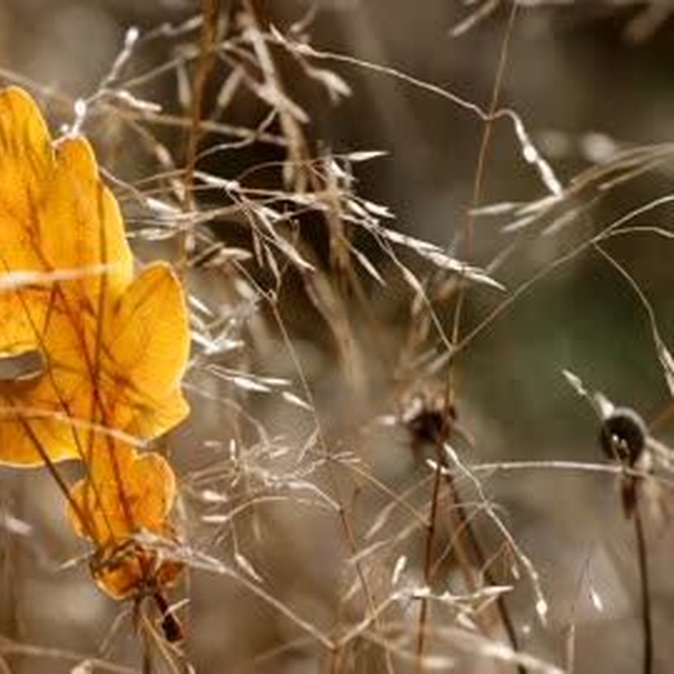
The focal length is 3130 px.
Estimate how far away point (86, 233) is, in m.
0.53
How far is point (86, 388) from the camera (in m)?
0.54
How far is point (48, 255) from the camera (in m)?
0.54
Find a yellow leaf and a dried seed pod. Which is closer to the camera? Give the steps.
Yellow leaf: at (53, 313), depth ≈ 54.3 cm
Dried seed pod: at (625, 450), depth ≈ 60.0 cm
Comparison: 54.3 < 60.0
Answer: yellow leaf
